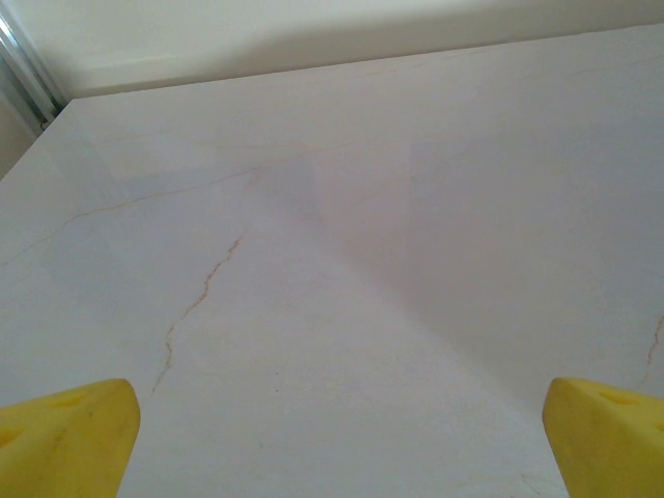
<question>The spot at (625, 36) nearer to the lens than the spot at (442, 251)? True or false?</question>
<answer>false</answer>
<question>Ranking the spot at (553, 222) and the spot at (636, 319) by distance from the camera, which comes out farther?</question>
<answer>the spot at (553, 222)</answer>
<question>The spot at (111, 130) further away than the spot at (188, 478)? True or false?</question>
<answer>true</answer>
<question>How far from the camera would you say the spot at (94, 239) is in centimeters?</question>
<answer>26.0 cm</answer>
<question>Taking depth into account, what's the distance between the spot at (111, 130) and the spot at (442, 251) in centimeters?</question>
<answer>31.0 cm</answer>
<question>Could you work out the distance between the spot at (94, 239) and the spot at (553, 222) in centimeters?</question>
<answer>27.7 cm</answer>
